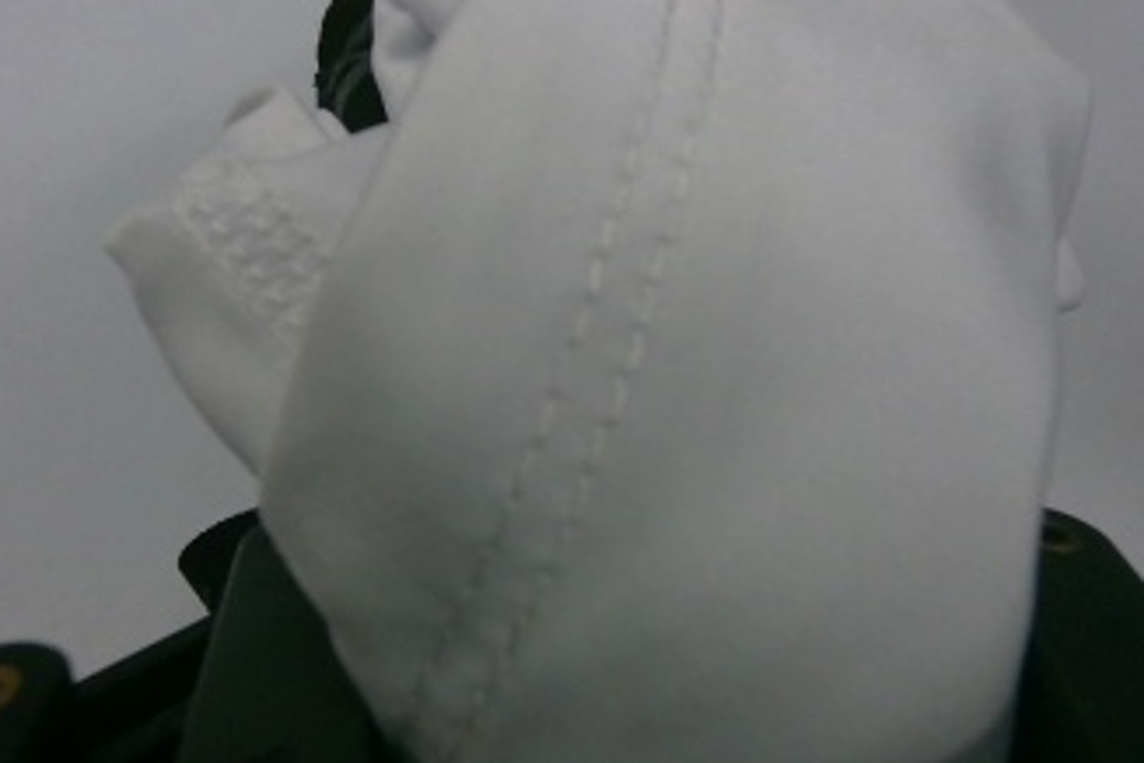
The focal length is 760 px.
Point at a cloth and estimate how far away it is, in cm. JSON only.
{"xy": [697, 355], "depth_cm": 5.9}
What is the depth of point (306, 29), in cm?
23.0
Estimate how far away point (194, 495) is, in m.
0.174
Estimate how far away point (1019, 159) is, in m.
0.071
